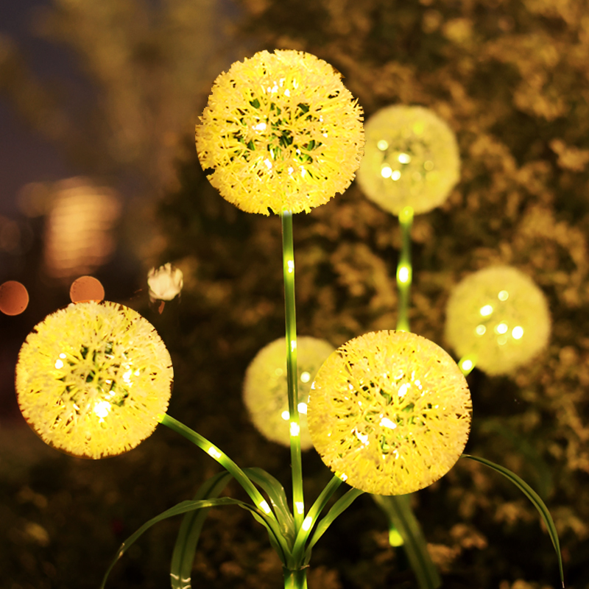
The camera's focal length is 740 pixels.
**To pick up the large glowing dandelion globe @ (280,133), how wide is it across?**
95 mm or so.

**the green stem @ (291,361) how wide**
That'd be about 6 mm.

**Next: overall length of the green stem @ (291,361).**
203 mm end to end.

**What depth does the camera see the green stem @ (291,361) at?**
467 mm.

